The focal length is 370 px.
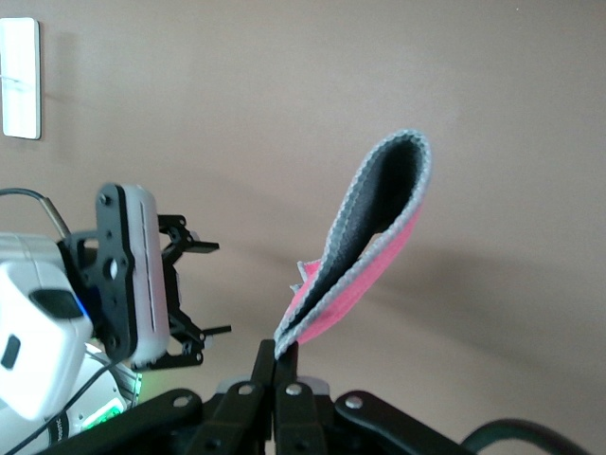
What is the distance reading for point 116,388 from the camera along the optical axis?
788 millimetres

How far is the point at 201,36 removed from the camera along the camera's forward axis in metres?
0.622

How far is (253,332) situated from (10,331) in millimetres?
433

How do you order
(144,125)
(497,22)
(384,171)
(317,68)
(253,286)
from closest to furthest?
1. (384,171)
2. (497,22)
3. (317,68)
4. (253,286)
5. (144,125)

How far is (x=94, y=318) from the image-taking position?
283 mm

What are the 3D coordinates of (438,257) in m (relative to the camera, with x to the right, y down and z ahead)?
(0.192, 0.041, 0.527)

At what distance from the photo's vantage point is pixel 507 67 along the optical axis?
1.539ft

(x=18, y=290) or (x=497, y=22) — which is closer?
(x=18, y=290)

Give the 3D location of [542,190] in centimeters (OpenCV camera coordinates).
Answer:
(30.7, -5.1, 47.1)

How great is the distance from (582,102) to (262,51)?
45.1cm

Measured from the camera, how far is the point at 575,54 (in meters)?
0.443

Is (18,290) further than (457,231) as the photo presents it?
No

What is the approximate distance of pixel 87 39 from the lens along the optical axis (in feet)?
2.337

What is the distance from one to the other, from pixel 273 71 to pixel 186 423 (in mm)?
570

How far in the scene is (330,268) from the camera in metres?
0.161

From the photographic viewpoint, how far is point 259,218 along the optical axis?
2.047 ft

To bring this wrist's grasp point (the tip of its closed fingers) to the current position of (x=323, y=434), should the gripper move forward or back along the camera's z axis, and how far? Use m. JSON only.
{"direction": "back", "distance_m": 0.073}

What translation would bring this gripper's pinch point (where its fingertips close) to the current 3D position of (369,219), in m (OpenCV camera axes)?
(0.041, -0.064, 0.007)

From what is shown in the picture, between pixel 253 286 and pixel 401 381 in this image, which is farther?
pixel 253 286

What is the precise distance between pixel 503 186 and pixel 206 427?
50.0 centimetres

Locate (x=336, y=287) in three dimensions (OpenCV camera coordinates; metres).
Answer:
(0.013, 0.025, 0.156)

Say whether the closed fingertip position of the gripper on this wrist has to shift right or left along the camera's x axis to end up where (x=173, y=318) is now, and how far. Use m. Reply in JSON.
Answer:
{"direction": "left", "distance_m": 0.105}

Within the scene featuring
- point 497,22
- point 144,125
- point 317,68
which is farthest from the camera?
point 144,125

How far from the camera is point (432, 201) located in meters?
0.521

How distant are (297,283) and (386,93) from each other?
1.071 feet

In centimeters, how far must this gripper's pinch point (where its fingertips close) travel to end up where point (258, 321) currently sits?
50.2
